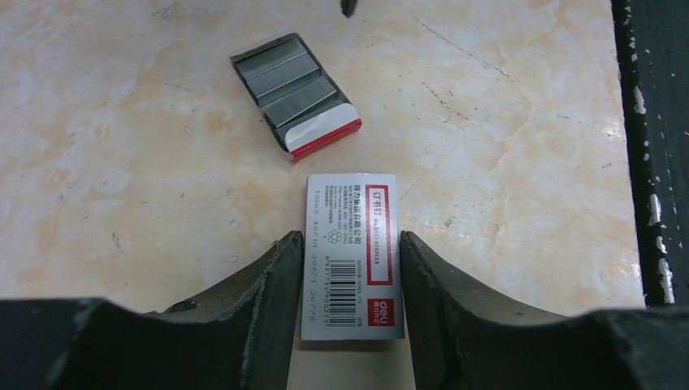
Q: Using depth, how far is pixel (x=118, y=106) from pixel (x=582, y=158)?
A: The direct distance between pixel (x=118, y=106) and pixel (x=582, y=158) works out to 23.9 centimetres.
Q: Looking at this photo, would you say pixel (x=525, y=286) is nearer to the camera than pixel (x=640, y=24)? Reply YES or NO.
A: YES
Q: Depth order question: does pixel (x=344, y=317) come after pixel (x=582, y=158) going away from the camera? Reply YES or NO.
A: NO
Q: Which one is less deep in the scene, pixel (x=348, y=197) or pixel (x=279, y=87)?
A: Checking pixel (x=348, y=197) against pixel (x=279, y=87), the one with less depth is pixel (x=348, y=197).
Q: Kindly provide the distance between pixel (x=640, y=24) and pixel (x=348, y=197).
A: Pixel (x=640, y=24) and pixel (x=348, y=197) are 21.3 centimetres apart.
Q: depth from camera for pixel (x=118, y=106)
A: The estimated depth of pixel (x=118, y=106) from the camera is 18.1 centimetres.
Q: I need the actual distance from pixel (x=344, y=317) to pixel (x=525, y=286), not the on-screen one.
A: The distance of pixel (x=344, y=317) from pixel (x=525, y=286) is about 8.0 centimetres.
